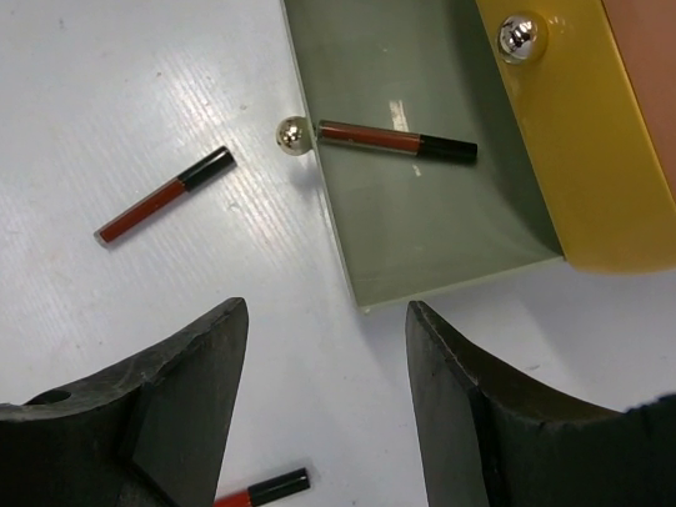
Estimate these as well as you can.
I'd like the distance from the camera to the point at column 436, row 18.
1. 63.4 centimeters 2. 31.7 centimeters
2
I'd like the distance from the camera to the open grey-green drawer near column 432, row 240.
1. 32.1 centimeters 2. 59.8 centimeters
1
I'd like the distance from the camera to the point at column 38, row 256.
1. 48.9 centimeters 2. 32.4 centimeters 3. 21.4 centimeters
2
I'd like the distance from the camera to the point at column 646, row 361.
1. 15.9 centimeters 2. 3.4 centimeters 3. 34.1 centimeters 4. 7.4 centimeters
3
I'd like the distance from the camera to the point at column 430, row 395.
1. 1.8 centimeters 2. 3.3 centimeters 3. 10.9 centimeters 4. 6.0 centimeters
3
